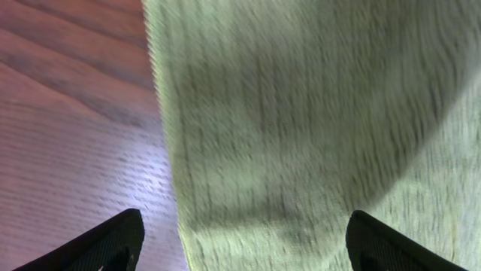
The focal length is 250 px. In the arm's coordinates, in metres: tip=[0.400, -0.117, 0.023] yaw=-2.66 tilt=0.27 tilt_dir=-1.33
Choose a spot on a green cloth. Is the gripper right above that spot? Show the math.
Green cloth: pixel (319, 93)
Going straight down, the gripper lands at: (236, 189)
Offset right in the image ~ 0.040 m
Offset up in the image ~ 0.049 m
Image right, in the arm's axes = (cos(yaw), sin(yaw)) = (cos(-2.66), sin(-2.66)) = (-0.886, -0.463)
Image up, in the arm's axes = (-sin(yaw), cos(yaw)) = (0.463, -0.886)
Move = offset right * image right + offset up * image up = 0.040 * (-0.886, -0.463) + 0.049 * (0.463, -0.886) = (-0.013, -0.062) m
New position = tip + move = (0.400, -0.117) + (-0.013, -0.062) = (0.387, -0.179) m
Length of the move = sqrt((-0.013)**2 + (-0.062)**2) = 0.063 m
Lined up (within 0.02 m)? 0.063 >= 0.02, so no
